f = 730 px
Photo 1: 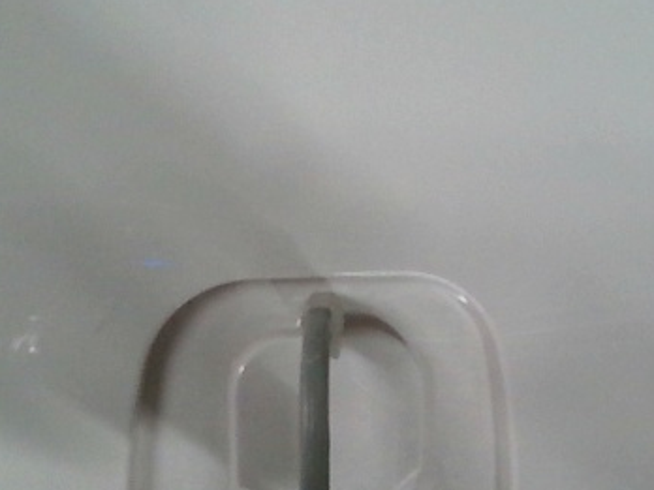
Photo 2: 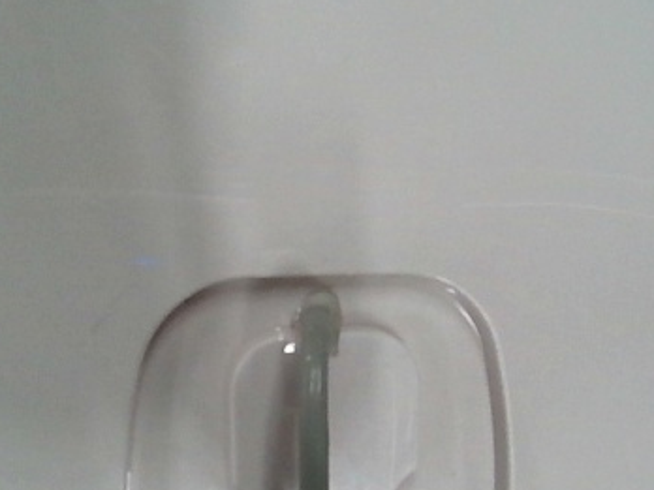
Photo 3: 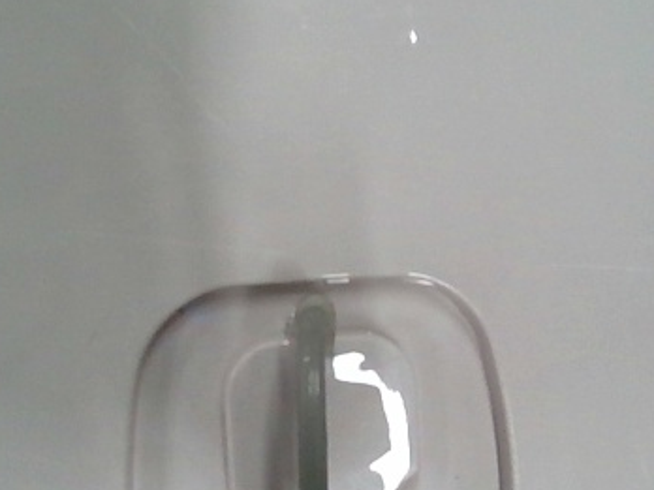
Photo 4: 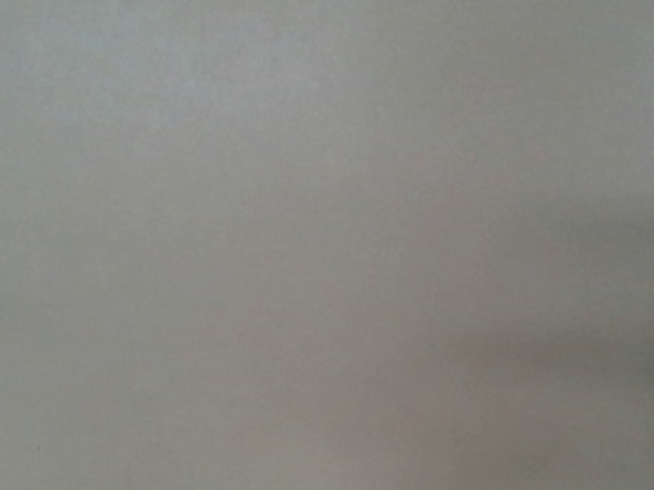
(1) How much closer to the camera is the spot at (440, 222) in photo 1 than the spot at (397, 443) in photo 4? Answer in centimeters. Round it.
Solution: 44 centimetres.
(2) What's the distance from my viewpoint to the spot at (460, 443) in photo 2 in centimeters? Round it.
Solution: Approximately 20 centimetres.
